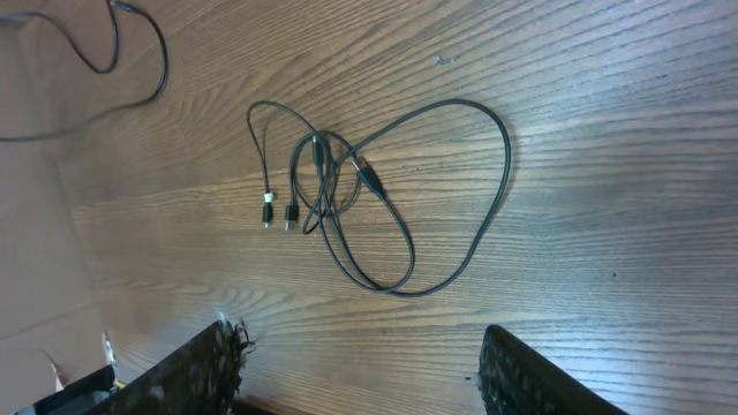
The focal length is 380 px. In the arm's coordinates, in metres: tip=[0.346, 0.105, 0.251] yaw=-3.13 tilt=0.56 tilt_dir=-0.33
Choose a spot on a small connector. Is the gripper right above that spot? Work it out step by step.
Small connector: at (293, 208)
Where the gripper would land: (526, 180)
Offset right in the image ~ -0.259 m
Offset up in the image ~ -0.059 m
Image right, in the arm's axes = (cos(yaw), sin(yaw)) = (cos(-3.13), sin(-3.13)) = (-1.000, -0.012)
Image up, in the arm's axes = (-sin(yaw), cos(yaw)) = (0.012, -1.000)
Move = offset right * image right + offset up * image up = -0.259 * (-1.000, -0.012) + (-0.059) * (0.012, -1.000) = (0.258, 0.062) m
Target = tip + move = (0.346, 0.105) + (0.258, 0.062) = (0.604, 0.167) m
Distance to move = sqrt(0.258**2 + 0.062**2) = 0.265 m
Lined up (within 0.02 m)? 0.265 >= 0.02, so no
